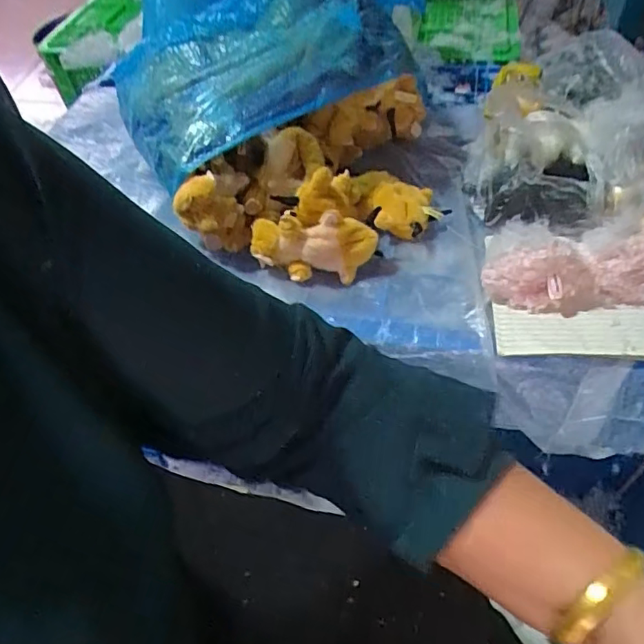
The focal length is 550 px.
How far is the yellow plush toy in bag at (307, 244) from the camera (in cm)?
66.8
